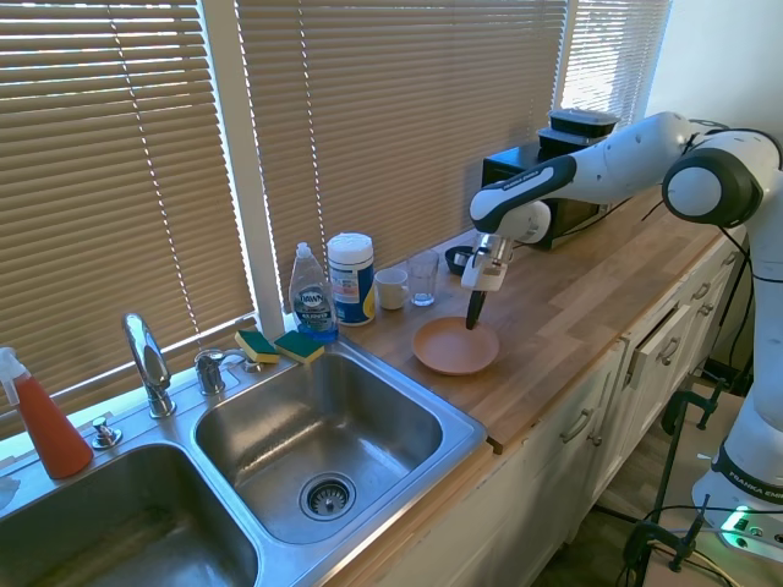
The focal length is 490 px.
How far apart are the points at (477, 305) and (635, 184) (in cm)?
44.7
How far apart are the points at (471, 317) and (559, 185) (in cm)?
40.2
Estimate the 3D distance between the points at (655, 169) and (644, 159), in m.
0.024
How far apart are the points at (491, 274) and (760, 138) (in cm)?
56.1
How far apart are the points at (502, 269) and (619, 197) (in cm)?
39.6
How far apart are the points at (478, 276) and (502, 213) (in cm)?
16.7
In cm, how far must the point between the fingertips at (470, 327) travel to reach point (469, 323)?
1.3
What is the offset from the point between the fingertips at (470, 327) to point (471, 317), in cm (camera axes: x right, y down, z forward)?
0.1, -2.4, -1.5
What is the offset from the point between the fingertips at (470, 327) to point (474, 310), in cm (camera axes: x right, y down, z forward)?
0.5, -4.2, -2.1
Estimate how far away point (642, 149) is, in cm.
76.4
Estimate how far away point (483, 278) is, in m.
1.106
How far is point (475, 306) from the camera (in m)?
1.152
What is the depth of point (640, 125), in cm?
77.5
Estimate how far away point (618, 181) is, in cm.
81.4
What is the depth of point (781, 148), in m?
0.715
